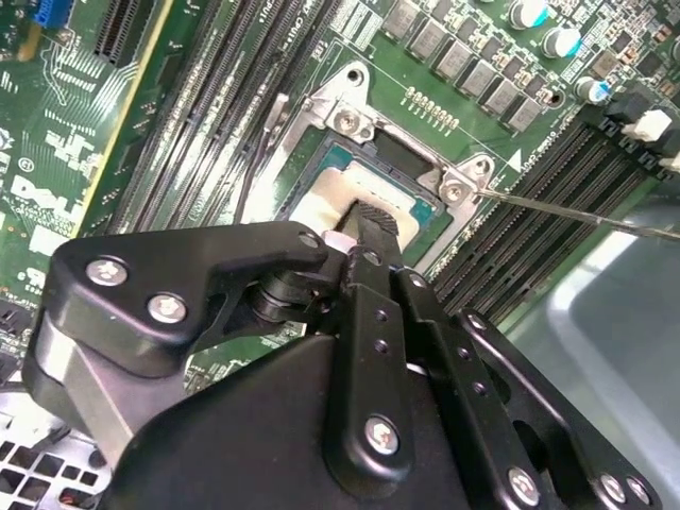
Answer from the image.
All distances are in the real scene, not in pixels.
dist point x=438, y=220 to point x=117, y=295	4.9in
distance from camera to point x=245, y=65	5.4in
depth to point x=592, y=129	5.8in
closest to lens, point x=117, y=295 or point x=448, y=151	Point x=117, y=295
greater camera distance (point x=286, y=296, point x=438, y=220)	Point x=438, y=220
estimated depth of point x=58, y=273	2.6in
direct distance point x=592, y=129–point x=448, y=151	2.0in
